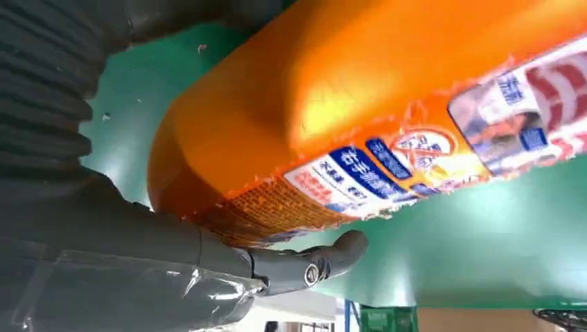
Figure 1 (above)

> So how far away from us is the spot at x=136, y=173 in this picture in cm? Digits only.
25.4
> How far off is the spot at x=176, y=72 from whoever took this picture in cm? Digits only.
15.1
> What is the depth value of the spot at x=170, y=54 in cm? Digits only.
14.2
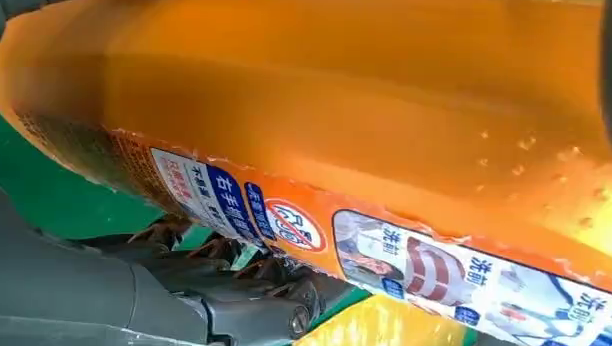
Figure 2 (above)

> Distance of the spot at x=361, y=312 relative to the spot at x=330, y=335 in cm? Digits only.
3.7
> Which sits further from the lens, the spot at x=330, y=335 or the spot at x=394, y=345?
spot at x=394, y=345
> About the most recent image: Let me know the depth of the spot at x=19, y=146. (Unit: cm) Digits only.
21.0
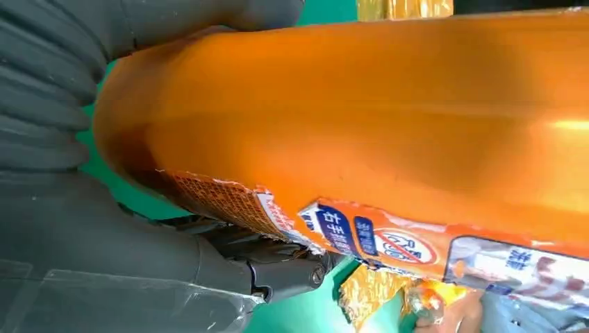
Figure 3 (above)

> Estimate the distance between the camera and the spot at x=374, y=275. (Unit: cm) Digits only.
42.4
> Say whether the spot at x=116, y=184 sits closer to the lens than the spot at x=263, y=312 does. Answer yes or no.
Yes
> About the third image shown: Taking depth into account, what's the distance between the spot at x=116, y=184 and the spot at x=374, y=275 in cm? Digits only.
35.2
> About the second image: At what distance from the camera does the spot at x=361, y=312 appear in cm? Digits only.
42.7
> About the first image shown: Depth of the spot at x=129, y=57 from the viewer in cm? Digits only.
14.5
